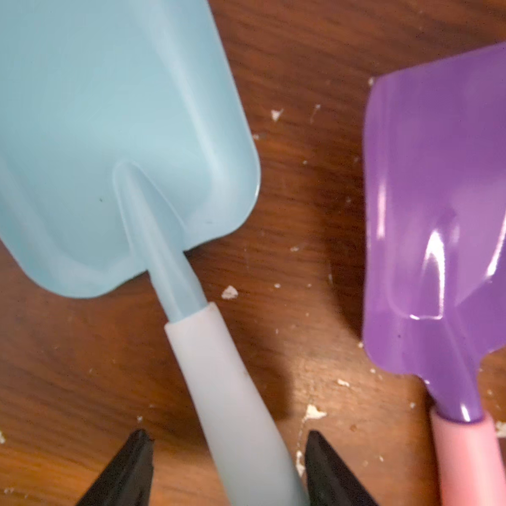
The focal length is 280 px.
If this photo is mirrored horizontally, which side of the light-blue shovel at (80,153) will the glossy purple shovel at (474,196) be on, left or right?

left

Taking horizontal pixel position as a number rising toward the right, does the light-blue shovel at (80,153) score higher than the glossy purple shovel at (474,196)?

no

